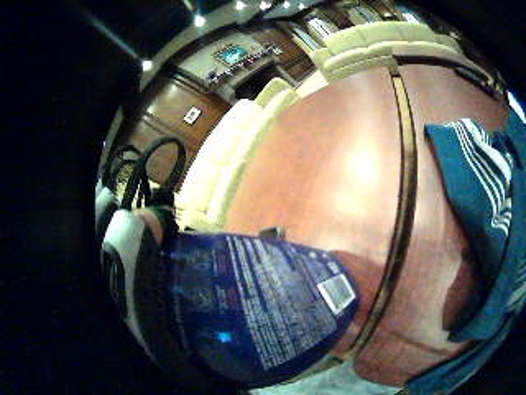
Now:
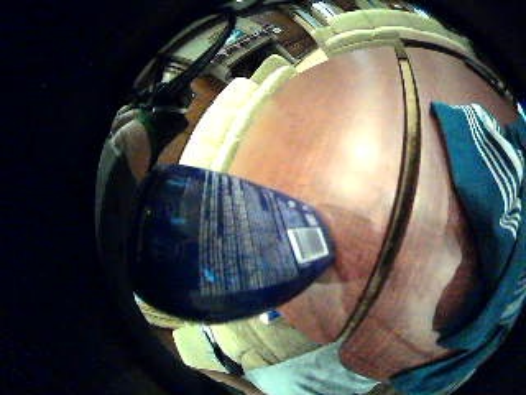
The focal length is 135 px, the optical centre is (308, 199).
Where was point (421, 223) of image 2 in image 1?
[422, 234]
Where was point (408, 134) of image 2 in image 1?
[405, 151]
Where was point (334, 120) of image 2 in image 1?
[336, 146]
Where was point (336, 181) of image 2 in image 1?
[341, 204]
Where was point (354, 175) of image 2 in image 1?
[357, 197]
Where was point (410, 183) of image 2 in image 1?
[408, 200]
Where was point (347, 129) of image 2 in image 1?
[349, 153]
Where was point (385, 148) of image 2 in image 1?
[384, 170]
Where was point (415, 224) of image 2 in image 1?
[416, 236]
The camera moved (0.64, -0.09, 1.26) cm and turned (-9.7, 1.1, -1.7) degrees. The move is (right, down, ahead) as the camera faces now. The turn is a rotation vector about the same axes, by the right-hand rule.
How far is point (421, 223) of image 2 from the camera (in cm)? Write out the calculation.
In image 1: (422, 234)
Lens distortion: too large to triangulate
Depth by eye ≈ 9.1 cm
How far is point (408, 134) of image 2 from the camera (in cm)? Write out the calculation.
In image 1: (405, 151)
Lens distortion: too large to triangulate
Depth by eye ≈ 11.6 cm
